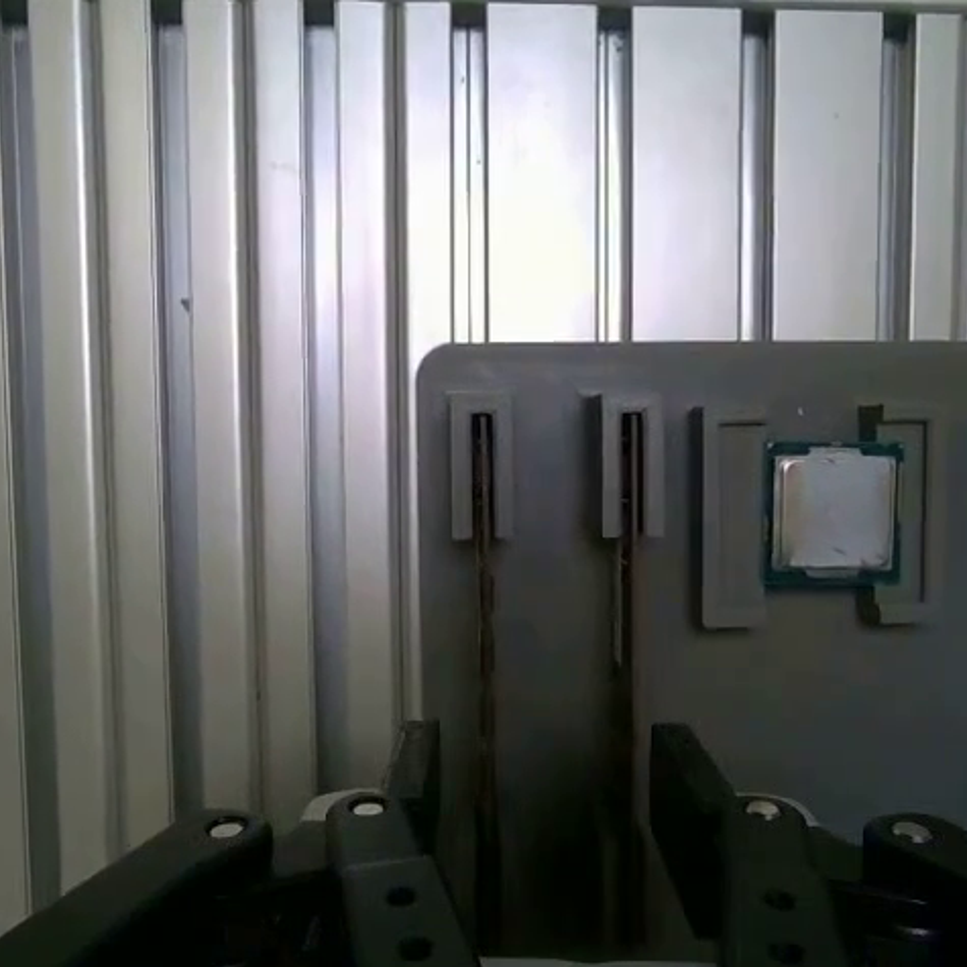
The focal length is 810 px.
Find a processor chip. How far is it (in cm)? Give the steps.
Position in the image: (835, 524)
Edges: (834, 444), (834, 585)
Size in the image = 585 - 444 = 141 px
Real size ≈ 3.6 cm
Distance from the camera = focal length × real size / size in the image = 810 × 3.6 / 141 = 20.7 cm
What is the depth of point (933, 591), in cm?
20.8
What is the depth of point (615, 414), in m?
0.191
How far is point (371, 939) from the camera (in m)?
0.078
